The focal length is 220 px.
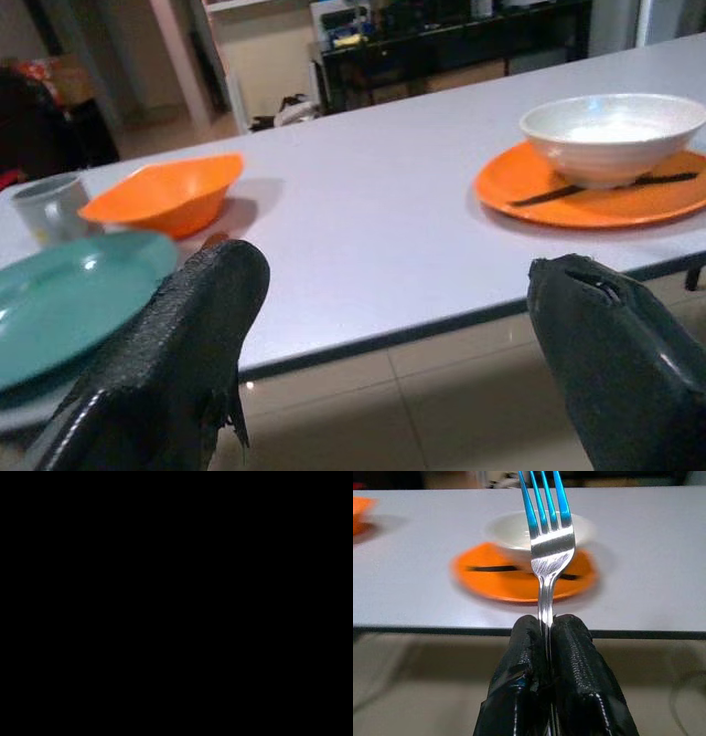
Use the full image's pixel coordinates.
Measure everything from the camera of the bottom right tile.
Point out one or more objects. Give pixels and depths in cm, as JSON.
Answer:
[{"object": "silver fork", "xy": [546, 537], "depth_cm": 12.4}]

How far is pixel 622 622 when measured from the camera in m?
0.282

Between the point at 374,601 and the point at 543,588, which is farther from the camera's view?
the point at 374,601

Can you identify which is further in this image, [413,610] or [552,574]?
[413,610]

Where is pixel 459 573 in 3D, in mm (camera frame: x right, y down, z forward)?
(-106, -41, 338)

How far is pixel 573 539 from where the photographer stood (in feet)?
0.395

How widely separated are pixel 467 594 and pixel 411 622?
0.271 ft

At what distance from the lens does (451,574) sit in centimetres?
36.9

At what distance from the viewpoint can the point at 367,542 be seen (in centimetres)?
47.2

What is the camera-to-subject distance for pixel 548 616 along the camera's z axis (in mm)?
103

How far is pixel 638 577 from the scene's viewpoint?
0.351 metres

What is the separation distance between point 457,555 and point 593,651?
1.302 feet

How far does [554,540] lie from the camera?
123 mm

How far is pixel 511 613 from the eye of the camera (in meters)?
0.297

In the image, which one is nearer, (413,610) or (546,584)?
(546,584)

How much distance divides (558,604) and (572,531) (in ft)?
0.624

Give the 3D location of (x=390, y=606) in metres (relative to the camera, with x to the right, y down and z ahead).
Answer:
(-0.196, 0.008, 0.313)

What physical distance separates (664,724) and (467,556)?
93.3 centimetres
